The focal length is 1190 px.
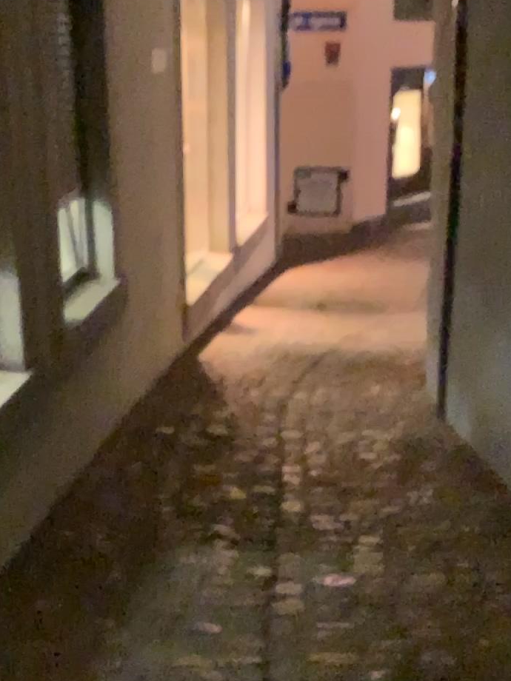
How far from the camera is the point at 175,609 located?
3.15 m

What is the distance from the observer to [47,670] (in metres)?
2.77

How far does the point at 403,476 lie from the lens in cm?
429

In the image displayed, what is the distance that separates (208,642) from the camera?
2958mm

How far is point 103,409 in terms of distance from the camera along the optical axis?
187 inches

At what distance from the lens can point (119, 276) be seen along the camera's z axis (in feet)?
16.4
